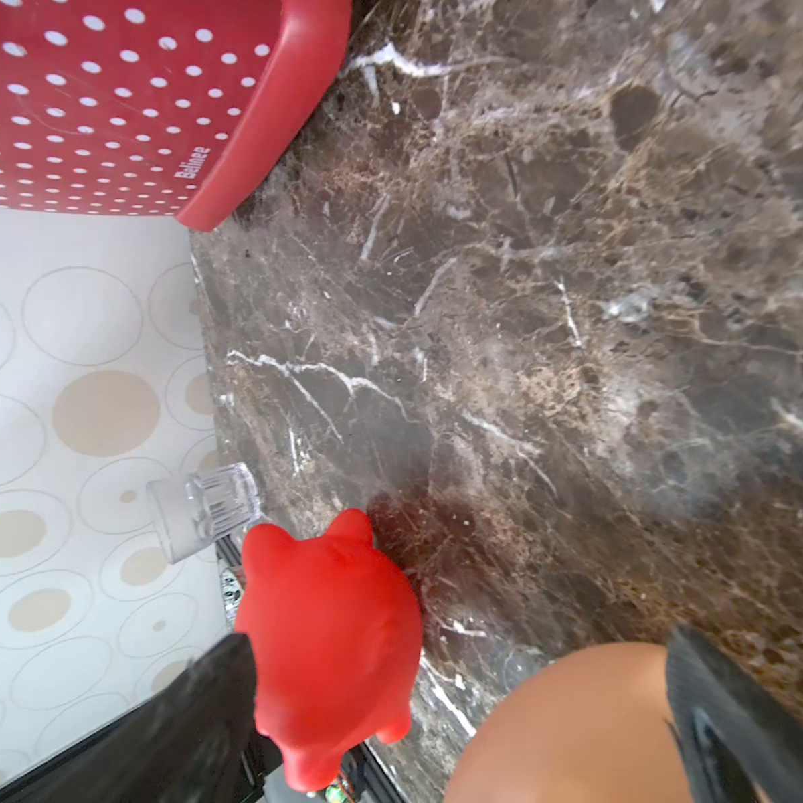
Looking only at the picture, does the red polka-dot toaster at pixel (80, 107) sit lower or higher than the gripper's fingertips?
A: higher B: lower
A
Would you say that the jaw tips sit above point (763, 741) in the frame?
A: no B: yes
B
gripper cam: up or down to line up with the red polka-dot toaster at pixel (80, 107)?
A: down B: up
B
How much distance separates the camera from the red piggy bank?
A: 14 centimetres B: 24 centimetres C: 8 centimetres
B
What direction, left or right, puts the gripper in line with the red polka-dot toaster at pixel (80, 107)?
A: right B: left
B
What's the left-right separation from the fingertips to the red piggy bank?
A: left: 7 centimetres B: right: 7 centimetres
A
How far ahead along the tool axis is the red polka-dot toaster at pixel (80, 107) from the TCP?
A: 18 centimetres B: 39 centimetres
A
